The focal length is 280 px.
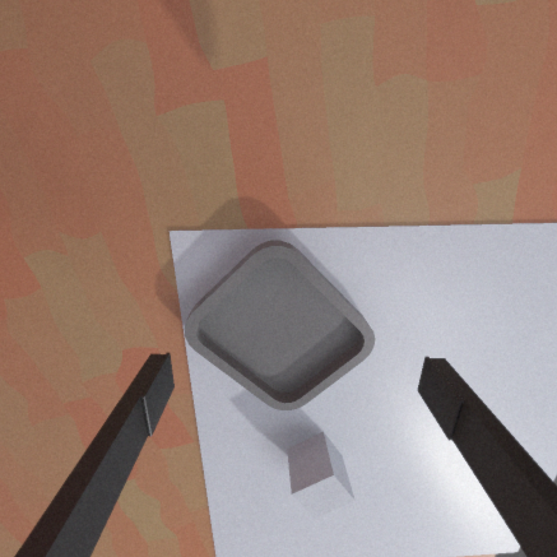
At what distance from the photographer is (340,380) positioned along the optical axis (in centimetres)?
21.7

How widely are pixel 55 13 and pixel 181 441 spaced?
275 millimetres

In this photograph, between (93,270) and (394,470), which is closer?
(93,270)

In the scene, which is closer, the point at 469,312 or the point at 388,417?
the point at 469,312

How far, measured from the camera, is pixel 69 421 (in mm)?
217

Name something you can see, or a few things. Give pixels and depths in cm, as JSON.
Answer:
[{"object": "cube", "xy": [319, 476], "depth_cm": 20.9}, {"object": "tray", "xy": [279, 328], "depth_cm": 19.2}]

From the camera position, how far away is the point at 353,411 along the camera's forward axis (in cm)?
22.9

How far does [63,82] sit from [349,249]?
174 millimetres

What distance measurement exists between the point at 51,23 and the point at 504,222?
0.264 metres

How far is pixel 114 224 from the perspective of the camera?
16.4cm

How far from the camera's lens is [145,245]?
0.169 metres

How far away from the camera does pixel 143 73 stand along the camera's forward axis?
137mm

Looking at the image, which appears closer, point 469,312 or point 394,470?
point 469,312

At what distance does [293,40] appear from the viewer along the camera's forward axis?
0.135 metres

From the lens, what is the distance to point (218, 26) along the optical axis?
131 millimetres

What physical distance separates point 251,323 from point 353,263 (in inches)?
3.02

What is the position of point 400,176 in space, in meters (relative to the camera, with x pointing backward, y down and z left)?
(-0.163, -0.059, -0.071)

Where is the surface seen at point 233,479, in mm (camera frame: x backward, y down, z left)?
(-252, 174, 38)
